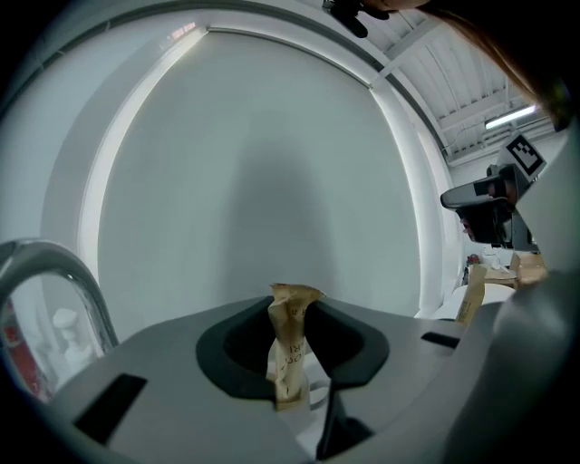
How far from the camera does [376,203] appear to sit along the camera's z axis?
62.9cm

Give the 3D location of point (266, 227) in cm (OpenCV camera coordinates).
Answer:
(-6.7, -0.7, 39.1)

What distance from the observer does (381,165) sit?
70.9 cm

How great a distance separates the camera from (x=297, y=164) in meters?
0.459

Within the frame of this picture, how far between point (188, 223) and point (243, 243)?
0.154 m

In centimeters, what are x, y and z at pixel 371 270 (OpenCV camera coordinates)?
(36.6, 18.2, 55.6)

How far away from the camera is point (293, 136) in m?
0.467

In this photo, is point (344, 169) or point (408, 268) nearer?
point (344, 169)

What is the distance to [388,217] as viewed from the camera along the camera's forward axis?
0.665 meters

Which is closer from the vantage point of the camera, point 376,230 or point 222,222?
point 222,222

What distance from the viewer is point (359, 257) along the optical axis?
1.743 ft

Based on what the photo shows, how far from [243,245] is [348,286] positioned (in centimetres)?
41.4

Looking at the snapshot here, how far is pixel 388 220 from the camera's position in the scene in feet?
2.162

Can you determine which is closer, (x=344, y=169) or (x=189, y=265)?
(x=189, y=265)

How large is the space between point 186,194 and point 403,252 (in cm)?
108.6

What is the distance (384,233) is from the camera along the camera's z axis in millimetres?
632

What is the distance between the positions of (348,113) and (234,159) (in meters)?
0.788
